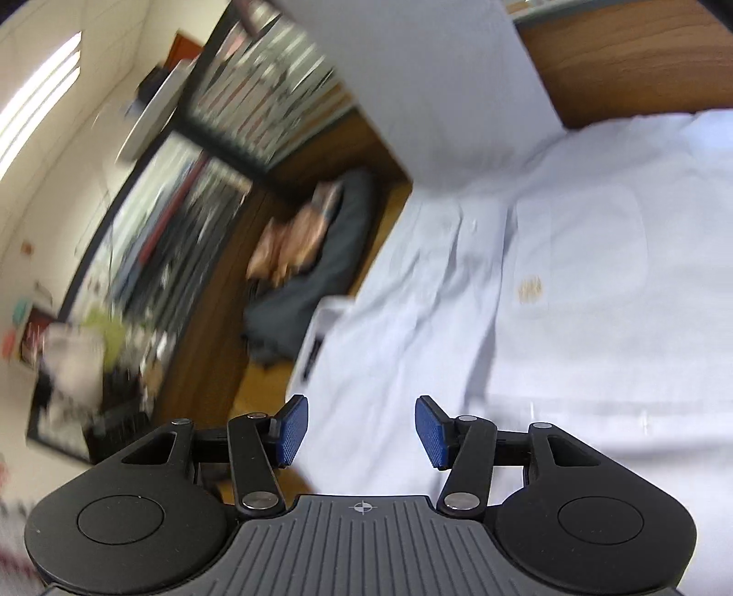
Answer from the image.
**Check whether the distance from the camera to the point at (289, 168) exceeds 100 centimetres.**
No

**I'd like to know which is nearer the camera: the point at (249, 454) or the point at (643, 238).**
point at (249, 454)

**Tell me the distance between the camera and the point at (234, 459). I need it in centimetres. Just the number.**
7.1

